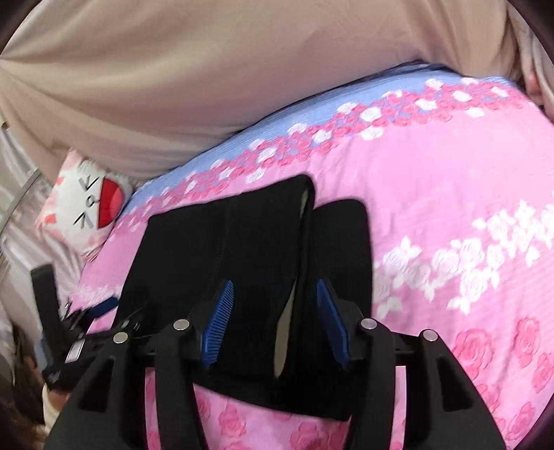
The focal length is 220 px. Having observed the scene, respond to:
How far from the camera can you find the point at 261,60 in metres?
0.29

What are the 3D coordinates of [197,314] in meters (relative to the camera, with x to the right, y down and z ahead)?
(-0.033, 0.036, 0.078)

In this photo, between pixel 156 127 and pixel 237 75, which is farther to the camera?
pixel 156 127

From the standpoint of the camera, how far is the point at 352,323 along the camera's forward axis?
0.243 feet

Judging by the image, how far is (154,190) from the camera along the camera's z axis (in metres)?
0.60

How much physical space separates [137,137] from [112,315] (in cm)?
44.4

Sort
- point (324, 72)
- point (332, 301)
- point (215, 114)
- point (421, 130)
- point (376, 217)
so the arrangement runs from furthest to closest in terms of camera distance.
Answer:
point (215, 114)
point (324, 72)
point (421, 130)
point (376, 217)
point (332, 301)

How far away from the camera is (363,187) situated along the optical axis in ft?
0.70

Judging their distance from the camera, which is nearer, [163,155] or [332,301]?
[332,301]

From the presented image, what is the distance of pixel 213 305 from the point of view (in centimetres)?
8.5

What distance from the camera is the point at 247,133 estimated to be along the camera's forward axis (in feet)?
1.53

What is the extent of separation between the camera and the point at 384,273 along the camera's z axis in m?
0.15

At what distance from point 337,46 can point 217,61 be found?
212 mm

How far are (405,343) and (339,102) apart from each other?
16.25 inches

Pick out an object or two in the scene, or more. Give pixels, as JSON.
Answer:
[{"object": "pants", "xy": [222, 251]}]

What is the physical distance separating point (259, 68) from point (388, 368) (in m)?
0.42

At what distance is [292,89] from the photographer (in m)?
0.37

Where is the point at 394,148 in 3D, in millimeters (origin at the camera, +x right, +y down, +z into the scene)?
(146, -95, 225)
